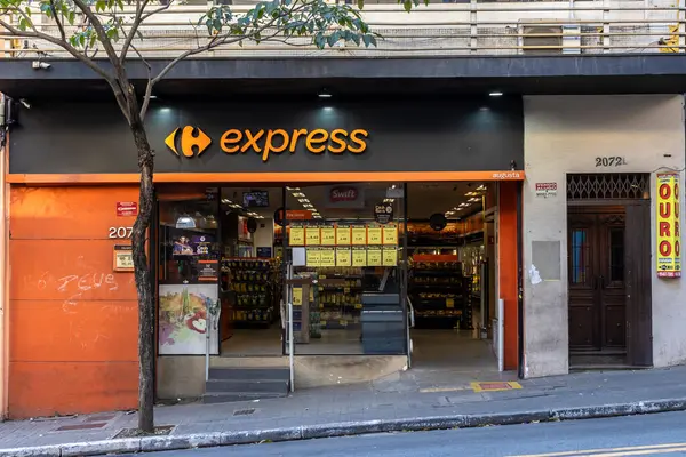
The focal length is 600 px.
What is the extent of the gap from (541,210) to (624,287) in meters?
2.02

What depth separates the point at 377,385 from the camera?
32.8 feet

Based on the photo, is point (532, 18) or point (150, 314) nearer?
point (150, 314)

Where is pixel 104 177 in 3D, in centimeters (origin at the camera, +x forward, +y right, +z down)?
(990, -391, -83)

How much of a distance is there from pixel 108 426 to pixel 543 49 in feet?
30.1

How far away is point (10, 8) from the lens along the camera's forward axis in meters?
7.75

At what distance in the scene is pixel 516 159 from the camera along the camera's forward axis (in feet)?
32.7

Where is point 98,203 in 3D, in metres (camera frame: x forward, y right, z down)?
(10.15, -4.11, -0.41)

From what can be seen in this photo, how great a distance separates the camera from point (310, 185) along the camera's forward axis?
10.5 metres

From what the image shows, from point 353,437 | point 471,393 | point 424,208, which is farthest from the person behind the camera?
point 424,208

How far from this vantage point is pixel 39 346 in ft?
32.9

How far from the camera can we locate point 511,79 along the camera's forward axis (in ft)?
30.1

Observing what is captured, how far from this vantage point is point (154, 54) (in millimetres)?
10273

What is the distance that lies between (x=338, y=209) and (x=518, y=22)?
13.9 feet

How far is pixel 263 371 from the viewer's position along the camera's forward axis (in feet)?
33.3

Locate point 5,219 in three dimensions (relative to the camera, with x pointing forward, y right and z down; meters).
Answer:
(10.02, -5.61, -0.14)

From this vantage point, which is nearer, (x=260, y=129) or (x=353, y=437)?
(x=353, y=437)

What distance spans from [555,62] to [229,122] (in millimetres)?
5250

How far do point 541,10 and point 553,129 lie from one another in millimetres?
1977

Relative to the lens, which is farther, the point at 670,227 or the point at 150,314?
the point at 670,227

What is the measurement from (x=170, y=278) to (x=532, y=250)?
6.18m

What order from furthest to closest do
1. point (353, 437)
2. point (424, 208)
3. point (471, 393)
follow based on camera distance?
point (424, 208), point (471, 393), point (353, 437)

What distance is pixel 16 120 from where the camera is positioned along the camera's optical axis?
32.8ft
